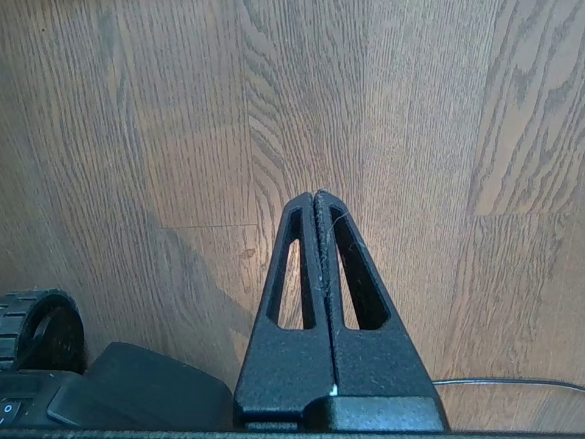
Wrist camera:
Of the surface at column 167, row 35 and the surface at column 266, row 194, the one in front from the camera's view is the surface at column 167, row 35.
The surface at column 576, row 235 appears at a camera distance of 48.3 cm.
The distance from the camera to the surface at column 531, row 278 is 50.3 cm.
